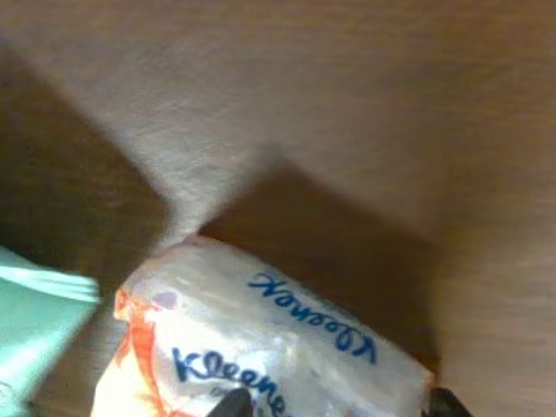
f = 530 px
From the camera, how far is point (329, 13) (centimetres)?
7.6 cm
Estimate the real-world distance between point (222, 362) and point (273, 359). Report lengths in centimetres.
0.9 cm
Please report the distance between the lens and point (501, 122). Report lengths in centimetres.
7.2 cm
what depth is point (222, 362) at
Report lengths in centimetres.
9.0 cm
